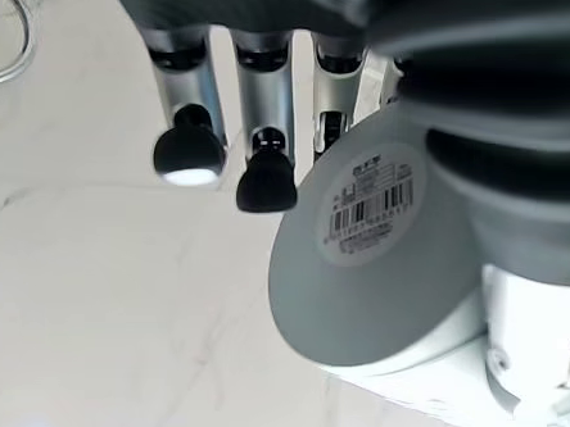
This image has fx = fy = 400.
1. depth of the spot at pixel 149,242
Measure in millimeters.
It's about 803 mm away.
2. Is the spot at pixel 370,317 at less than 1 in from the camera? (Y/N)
N
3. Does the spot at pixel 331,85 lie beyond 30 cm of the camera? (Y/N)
N
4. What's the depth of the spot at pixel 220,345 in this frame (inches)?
Approximately 31.4 in.
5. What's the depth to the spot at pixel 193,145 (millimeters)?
I'd say 113 mm.
